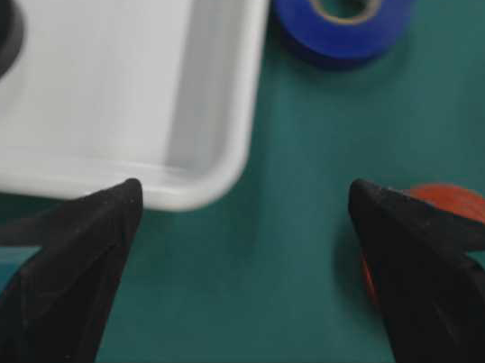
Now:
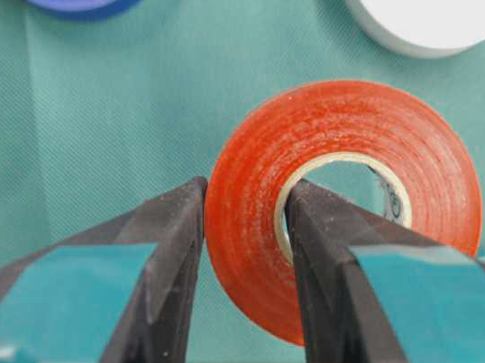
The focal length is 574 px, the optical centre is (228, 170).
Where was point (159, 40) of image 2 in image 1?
[376, 97]
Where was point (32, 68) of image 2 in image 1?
[275, 93]
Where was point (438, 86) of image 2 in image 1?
out of view
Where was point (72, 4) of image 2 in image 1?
[329, 53]
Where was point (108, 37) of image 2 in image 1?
[338, 85]
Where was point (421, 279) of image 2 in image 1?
on the gripper
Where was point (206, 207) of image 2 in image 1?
moved
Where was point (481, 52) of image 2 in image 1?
out of view
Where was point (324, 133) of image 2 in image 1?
out of view
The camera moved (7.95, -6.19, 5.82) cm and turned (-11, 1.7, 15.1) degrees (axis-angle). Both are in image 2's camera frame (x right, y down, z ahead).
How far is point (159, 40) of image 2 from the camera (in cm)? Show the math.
In image 1: (376, 97)
Lens distortion: small
Without the rotation = (376, 97) rotated by (11, -1.7, -15.1) degrees = (325, -53)
Disparity in x = 325 − 159 = 166 px
Pixels from centre = 325 − 228 = 97 px
Depth = (focal length × move right − pixels from centre × move ahead) / disparity = (574 × 7.95 − 97 × 5.82) / 166 = (4563.3 − 564.54) / 166 = 3998.76 / 166 = 24.1 cm
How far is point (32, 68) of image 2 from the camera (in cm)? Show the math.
In image 1: (275, 93)
Lens distortion: small
Without the rotation = (275, 93) rotated by (11, -1.7, -15.1) degrees = (222, -30)
Disparity in x = 222 − 32 = 190 px
Pixels from centre = 222 − 228 = -6 px
Depth = (focal length × move right − pixels from centre × move ahead) / disparity = (574 × 7.95 − (-6) × 5.82) / 190 = (4563.3 − (-34.92)) / 190 = 4598.22 / 190 = 24.2 cm
